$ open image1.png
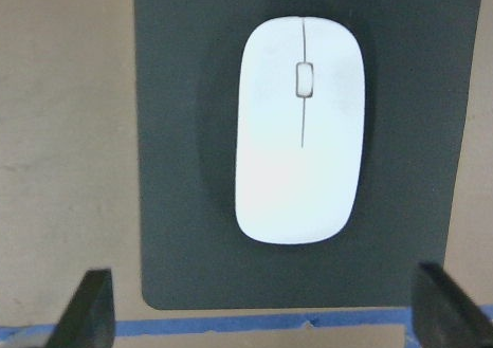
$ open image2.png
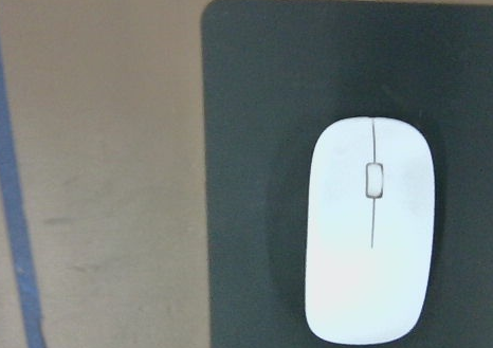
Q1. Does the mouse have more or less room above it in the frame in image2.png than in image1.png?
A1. more

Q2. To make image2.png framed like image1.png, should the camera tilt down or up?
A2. down

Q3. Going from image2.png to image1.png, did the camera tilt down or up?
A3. down

